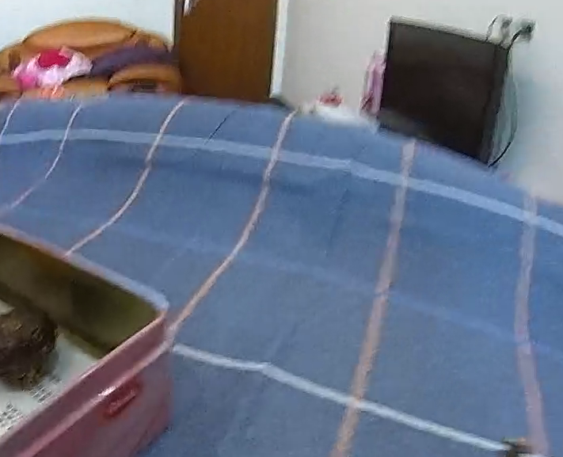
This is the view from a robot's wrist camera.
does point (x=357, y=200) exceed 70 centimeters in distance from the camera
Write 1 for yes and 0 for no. 0
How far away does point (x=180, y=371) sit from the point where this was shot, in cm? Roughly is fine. The camera is 19 centimeters from point (x=180, y=371).
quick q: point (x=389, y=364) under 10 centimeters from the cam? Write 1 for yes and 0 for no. 0
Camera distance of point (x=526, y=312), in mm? I'd estimate 273 millimeters.
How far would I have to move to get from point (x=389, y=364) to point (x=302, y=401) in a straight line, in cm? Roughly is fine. Around 5 centimeters, point to point.
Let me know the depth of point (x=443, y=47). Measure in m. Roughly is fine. I'd say 1.60 meters.
